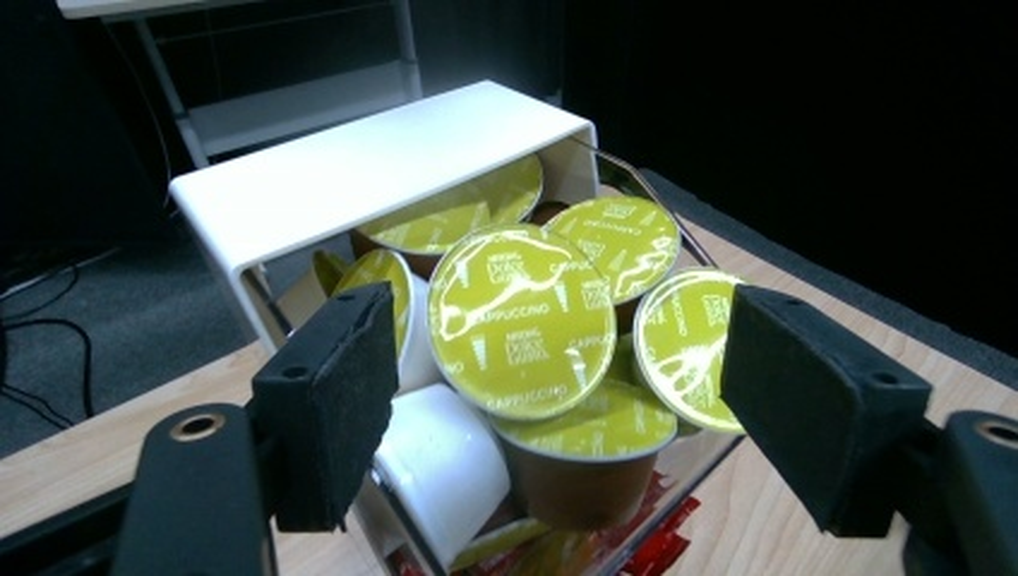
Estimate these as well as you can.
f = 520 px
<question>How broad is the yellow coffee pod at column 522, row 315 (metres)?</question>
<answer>0.052 metres</answer>
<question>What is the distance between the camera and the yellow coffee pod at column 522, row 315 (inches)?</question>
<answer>5.4 inches</answer>
